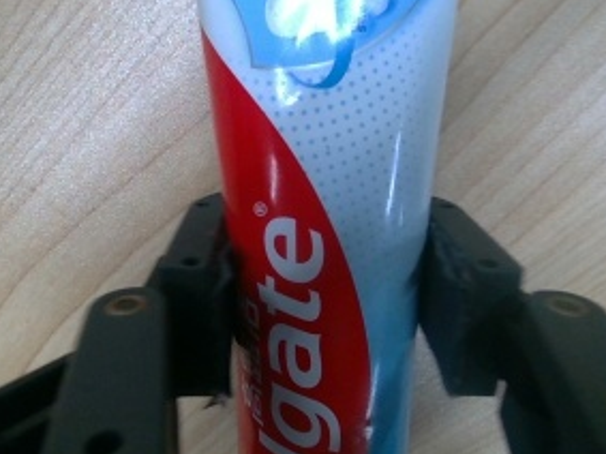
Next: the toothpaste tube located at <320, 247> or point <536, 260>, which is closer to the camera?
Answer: toothpaste tube located at <320, 247>
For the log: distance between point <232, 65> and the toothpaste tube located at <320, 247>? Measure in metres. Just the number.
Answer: 0.027
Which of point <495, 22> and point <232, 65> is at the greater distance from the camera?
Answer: point <495, 22>
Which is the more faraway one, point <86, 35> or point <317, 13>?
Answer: point <86, 35>
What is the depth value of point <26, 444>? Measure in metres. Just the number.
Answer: 0.058
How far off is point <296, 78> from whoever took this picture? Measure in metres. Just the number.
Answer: 0.061
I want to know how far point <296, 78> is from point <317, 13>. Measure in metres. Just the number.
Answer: 0.008
